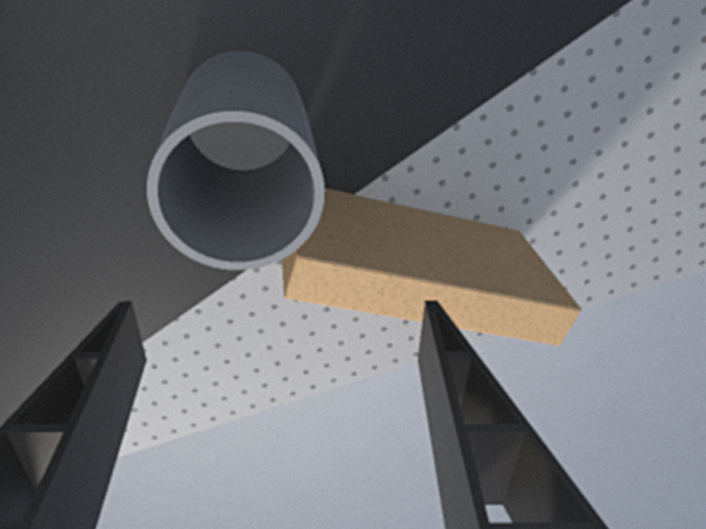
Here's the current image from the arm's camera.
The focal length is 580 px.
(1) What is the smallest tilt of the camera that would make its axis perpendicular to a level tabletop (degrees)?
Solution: 34
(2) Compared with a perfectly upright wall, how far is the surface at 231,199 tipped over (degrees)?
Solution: 1
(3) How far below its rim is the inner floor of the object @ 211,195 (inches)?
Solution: 3.0
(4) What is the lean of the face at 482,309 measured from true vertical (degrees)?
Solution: 90
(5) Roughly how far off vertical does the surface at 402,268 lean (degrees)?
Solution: 1
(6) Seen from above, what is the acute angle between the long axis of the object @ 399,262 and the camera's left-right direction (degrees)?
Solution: 18
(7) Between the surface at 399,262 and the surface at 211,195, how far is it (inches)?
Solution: 3.2
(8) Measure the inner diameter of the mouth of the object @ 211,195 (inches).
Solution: 2.0
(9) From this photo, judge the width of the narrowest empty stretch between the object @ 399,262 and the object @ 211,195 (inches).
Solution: 0.4
